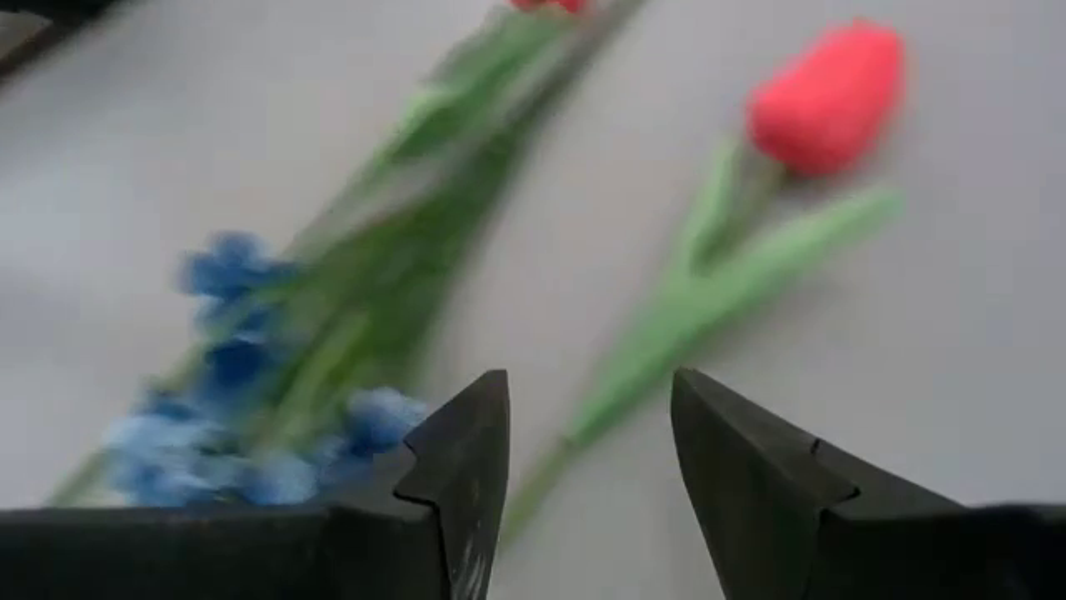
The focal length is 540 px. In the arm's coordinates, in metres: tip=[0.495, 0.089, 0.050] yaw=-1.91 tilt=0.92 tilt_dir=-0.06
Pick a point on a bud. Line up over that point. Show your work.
Bud: at (828, 97)
Spot straight below the gripper: (637, 450)
Gap right in the picture ≈ 0.066 m
Gap up in the picture ≈ 0.084 m
Picture right, in the arm's axes = (cos(yaw), sin(yaw)) = (cos(-1.91), sin(-1.91)) = (-0.333, -0.943)
Picture up, in the arm's axes = (-sin(yaw), cos(yaw)) = (0.943, -0.333)
Move = gap right · picture right + gap up · picture up = 0.066 · (-0.333, -0.943) + 0.084 · (0.943, -0.333) = (0.057, -0.090) m
Goal = tip + move = (0.495, 0.089) + (0.057, -0.090) = (0.552, -0.001) m
Distance to move = √(0.057² + (-0.090)²) = 0.107 m
Already lined up (within 0.02 m)? 0.107 ≥ 0.02, so no
